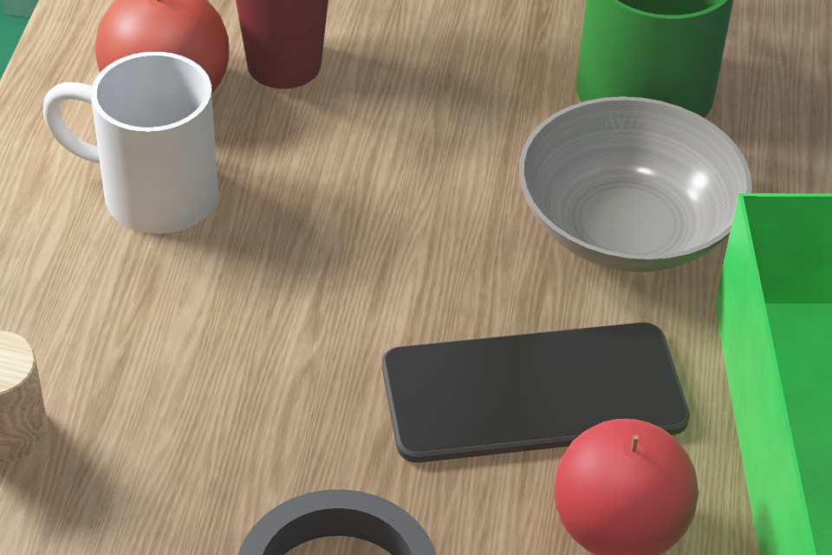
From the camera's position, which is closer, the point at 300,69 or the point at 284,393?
the point at 284,393

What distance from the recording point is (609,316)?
41.32 inches

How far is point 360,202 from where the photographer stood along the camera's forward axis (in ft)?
3.629

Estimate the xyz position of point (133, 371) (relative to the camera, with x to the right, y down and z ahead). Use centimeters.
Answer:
(-15.4, 5.1, 101.2)

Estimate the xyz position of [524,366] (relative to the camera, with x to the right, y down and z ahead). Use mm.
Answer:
(59, 48, 1012)

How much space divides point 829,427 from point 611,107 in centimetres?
24.1

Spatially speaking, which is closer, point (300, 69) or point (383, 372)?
point (383, 372)

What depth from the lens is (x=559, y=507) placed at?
3.014ft

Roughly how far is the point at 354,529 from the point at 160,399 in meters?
0.138

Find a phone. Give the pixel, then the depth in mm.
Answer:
[529, 389], 1001 mm

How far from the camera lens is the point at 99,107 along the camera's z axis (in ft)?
3.400

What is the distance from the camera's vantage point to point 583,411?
0.992m

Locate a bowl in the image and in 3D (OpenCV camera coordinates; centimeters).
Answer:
(633, 182), at (13.1, -5.7, 111.8)

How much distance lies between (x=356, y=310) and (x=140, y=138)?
0.504 feet

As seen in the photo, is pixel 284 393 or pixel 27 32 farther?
pixel 27 32

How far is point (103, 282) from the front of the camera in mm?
1057

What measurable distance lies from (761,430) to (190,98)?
0.385 m

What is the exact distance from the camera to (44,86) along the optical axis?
1169 mm

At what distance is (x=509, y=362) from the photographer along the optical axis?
39.92 inches
